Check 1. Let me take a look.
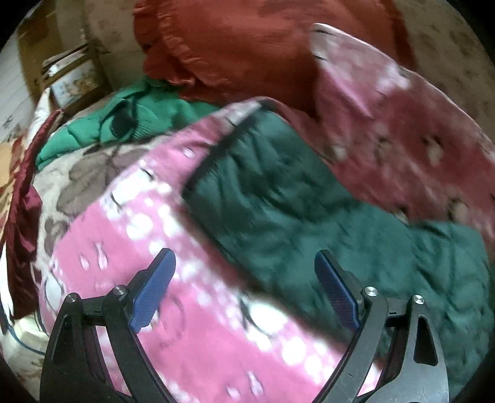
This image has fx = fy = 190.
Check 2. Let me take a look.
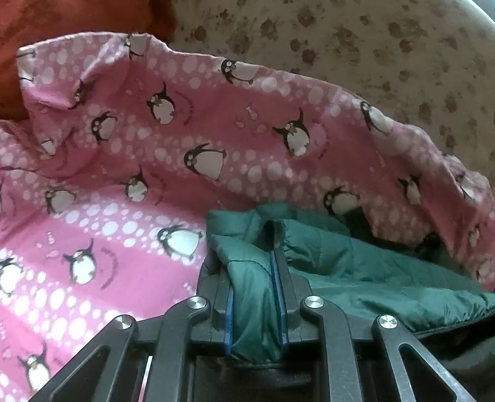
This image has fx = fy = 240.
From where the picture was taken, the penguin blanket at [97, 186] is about 29.6 cm away.
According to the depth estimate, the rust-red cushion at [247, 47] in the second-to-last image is 14.7 cm from the camera.
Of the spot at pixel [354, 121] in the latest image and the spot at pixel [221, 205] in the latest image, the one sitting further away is the spot at pixel [221, 205] in the latest image.
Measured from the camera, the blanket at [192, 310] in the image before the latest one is 14.8 cm away.
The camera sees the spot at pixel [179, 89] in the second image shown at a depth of 27.3 cm.
